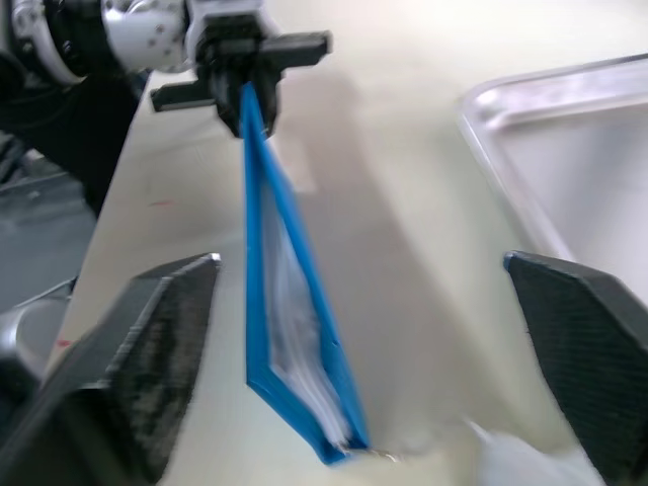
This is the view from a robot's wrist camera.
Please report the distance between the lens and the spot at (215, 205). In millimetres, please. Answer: about 276 millimetres
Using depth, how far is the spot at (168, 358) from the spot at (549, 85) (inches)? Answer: about 12.2 inches
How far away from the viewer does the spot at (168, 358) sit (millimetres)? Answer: about 69 millimetres
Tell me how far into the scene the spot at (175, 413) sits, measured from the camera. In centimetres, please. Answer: about 7.1 centimetres
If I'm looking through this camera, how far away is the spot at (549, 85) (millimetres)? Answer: about 280 millimetres
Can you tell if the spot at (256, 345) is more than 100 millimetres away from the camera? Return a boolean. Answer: true
